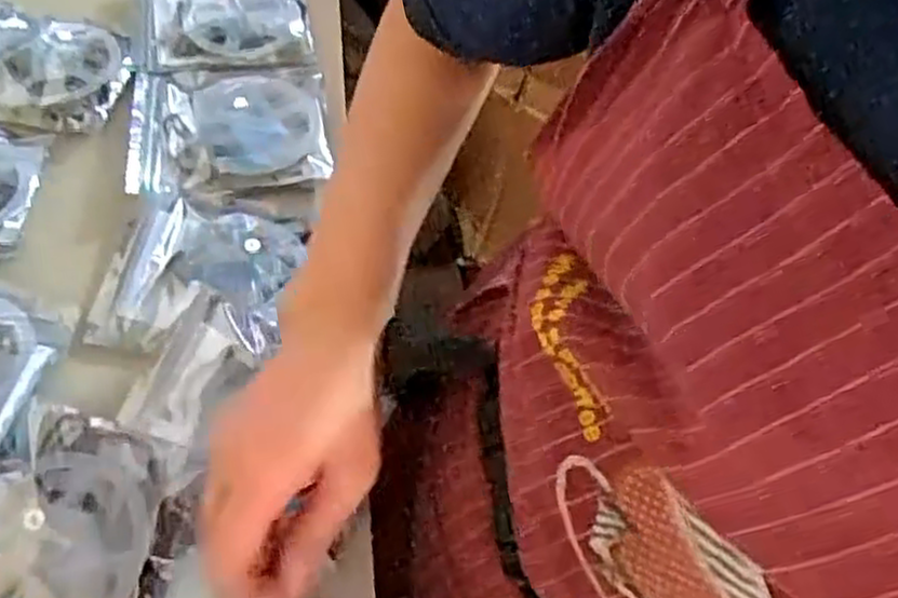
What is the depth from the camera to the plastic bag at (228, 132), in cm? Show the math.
Opposite edges: (129, 133), (327, 131)
Real size across the line of sight: about 15.0 cm
Size in pixels = sqrt((327 - 129)^2 + (133 - 131)^2) = 198 px
Focal length: about 820 px
Distance = focal length * real size / size in pixels = 820 * 15.0 / 198 = 62.1 cm
